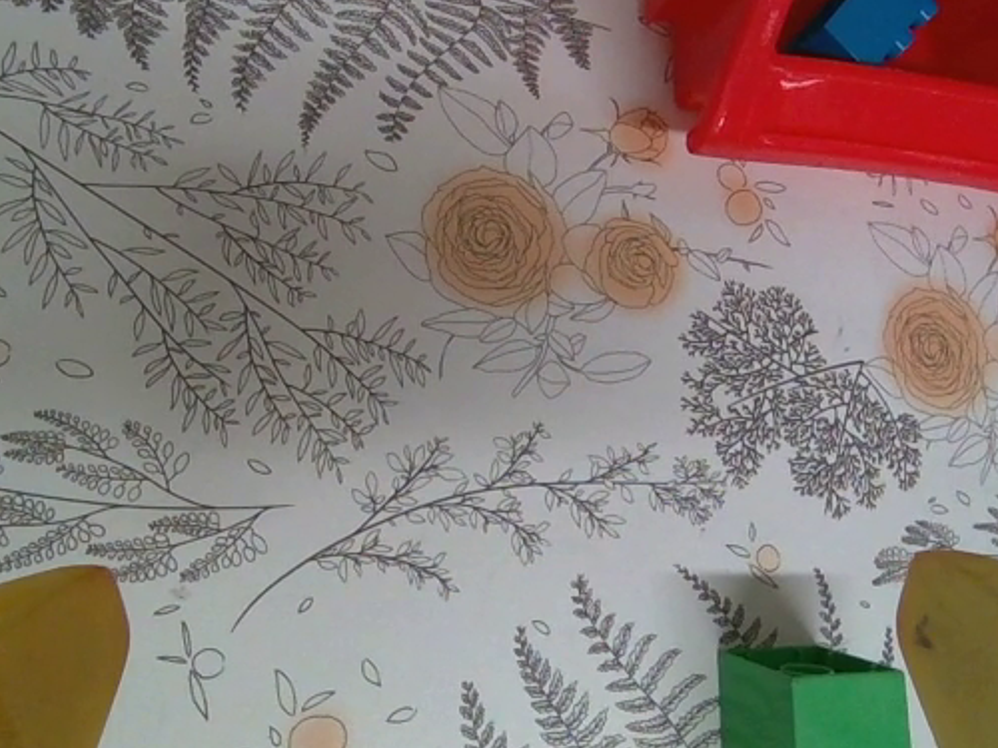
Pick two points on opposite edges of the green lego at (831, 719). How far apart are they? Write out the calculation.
Physical span ≈ 4.3 cm
Edge pixels: (721, 719), (907, 719)
Span in the image = 907 − 721 = 186 px
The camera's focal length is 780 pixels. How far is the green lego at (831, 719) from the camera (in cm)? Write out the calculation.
Distance from the camera = focal length × physical span / span in the image = 780 × 4.3 / 186 = 18.0 cm
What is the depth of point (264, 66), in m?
0.205
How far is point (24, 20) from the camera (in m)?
0.190
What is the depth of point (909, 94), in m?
0.203
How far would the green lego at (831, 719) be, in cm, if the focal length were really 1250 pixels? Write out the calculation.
Distance from the camera = focal length × physical span / span in the image = 1250 × 4.3 / 186 = 28.9 cm
